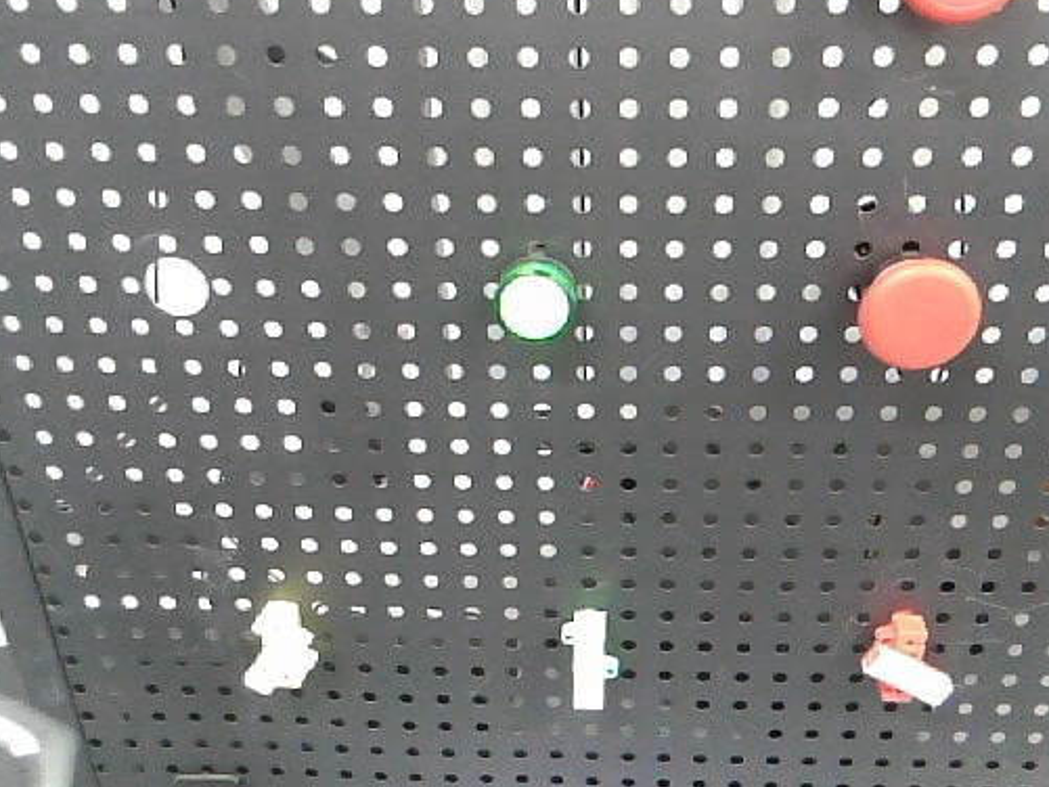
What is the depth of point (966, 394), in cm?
37.2
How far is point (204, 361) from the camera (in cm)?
37.5
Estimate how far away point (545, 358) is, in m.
0.370
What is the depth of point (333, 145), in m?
0.337
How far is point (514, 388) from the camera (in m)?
0.375
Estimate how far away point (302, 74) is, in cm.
32.8
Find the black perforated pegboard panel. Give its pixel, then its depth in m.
(488, 386), 0.375 m
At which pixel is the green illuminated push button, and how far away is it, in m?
(537, 300), 0.345 m
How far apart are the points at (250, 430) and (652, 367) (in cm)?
15.4
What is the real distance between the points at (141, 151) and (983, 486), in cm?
32.2
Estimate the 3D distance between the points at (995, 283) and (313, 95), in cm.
23.5
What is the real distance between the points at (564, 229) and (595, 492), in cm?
10.5
